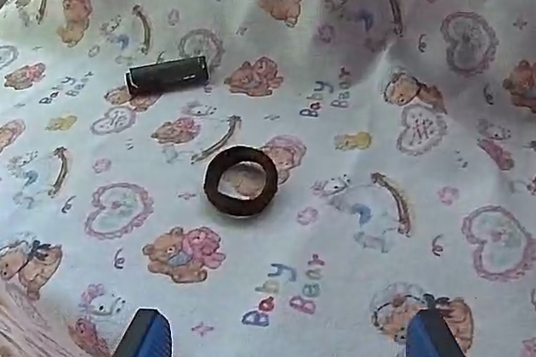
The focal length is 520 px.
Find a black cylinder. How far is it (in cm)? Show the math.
Position in the image: (168, 76)
Opposite edges: (127, 85), (207, 67)
Apparent size = √((207 − 127)² + (85 − 67)²) = 82 px
Actual size ≈ 4.9 cm
Distance = focal length × actual size / apparent size = 520 × 4.9 / 82 = 31.1 cm
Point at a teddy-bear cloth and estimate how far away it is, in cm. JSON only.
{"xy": [460, 36], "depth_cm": 27.2}
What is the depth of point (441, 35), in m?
0.275
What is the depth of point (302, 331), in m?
0.181
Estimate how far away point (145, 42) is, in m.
0.333
